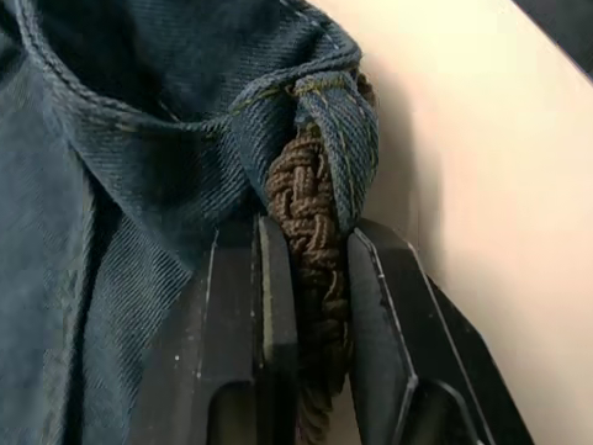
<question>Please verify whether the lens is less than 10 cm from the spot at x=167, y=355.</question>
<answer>Yes</answer>
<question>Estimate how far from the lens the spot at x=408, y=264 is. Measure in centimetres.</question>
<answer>Approx. 7.4 cm</answer>
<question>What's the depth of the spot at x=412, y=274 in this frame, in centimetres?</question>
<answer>Approx. 7.2 cm</answer>
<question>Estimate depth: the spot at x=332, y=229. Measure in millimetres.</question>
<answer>Approx. 83 mm</answer>
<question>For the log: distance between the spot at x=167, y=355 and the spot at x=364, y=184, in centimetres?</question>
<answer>Approx. 4.8 cm</answer>
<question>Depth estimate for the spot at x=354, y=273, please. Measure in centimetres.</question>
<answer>Approx. 7.9 cm</answer>
